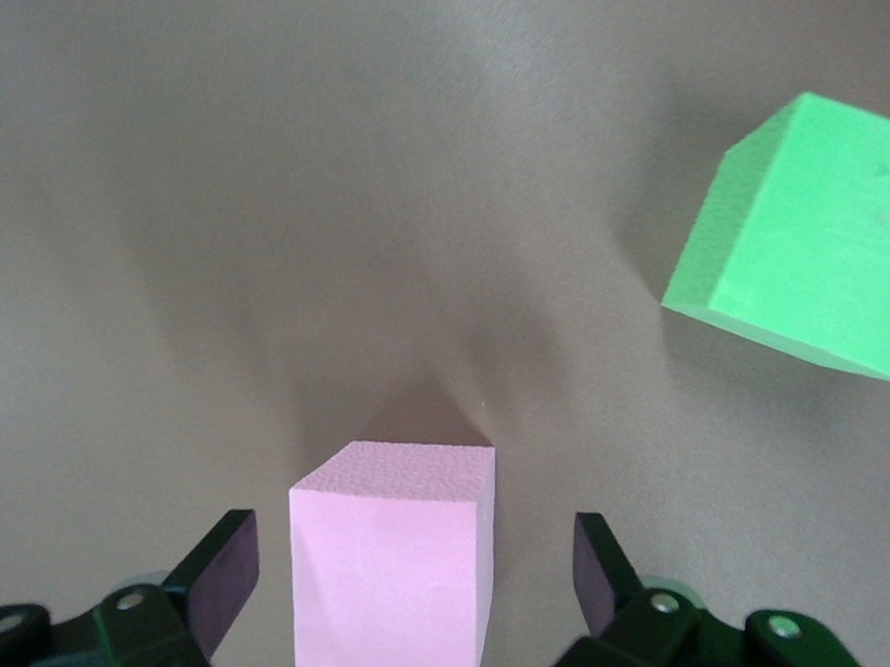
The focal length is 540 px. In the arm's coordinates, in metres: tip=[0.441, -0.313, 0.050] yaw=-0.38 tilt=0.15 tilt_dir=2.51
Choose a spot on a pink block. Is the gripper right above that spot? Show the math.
Pink block: at (394, 520)
Going straight down, the gripper lands at: (415, 543)
Gap right in the image ≈ -0.007 m
Gap up in the image ≈ 0.007 m
Image right, in the arm's axes = (cos(yaw), sin(yaw)) = (cos(-0.38), sin(-0.38)) = (0.929, -0.371)
Image up, in the arm's axes = (-sin(yaw), cos(yaw)) = (0.371, 0.929)
Move = gap right * image right + gap up * image up = -0.007 * (0.929, -0.371) + 0.007 * (0.371, 0.929) = (-0.004, 0.009) m
Goal = tip + move = (0.441, -0.313) + (-0.004, 0.009) = (0.437, -0.304) m
Distance to move = sqrt((-0.004)^2 + 0.009^2) = 0.010 m
Lined up (within 0.02 m)? 0.010 < 0.02, so yes
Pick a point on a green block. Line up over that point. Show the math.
Green block: at (783, 267)
Going straight down, the gripper lands at: (415, 543)
Gap right in the image ≈ 0.102 m
Gap up in the image ≈ 0.079 m
Image right, in the arm's axes = (cos(yaw), sin(yaw)) = (cos(-0.38), sin(-0.38)) = (0.929, -0.371)
Image up, in the arm's axes = (-sin(yaw), cos(yaw)) = (0.371, 0.929)
Move = gap right * image right + gap up * image up = 0.102 * (0.929, -0.371) + 0.079 * (0.371, 0.929) = (0.124, 0.036) m
Goal = tip + move = (0.441, -0.313) + (0.124, 0.036) = (0.565, -0.277) m
Distance to move = sqrt(0.124^2 + 0.036^2) = 0.129 m
Lined up to begin with (within 0.02 m)? 0.129 >= 0.02, so no
